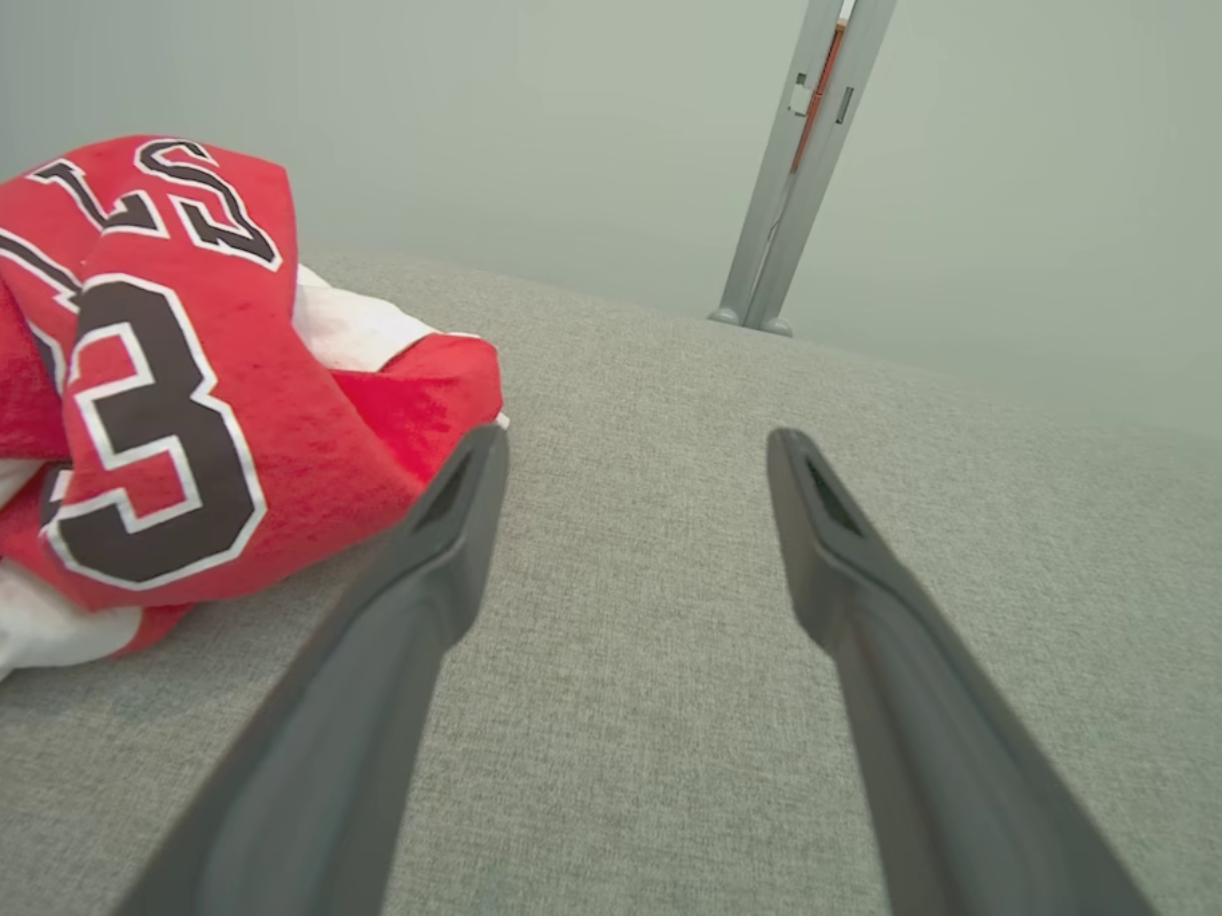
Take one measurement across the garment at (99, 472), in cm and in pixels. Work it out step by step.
Physical size ≈ 13.8 cm
Edge pixels: (17, 179), (148, 643)
Size in pixels = √((148 − 17)² + (643 − 179)²) = 482 px
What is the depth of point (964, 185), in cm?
69.1
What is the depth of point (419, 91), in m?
0.671
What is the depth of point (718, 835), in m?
0.182
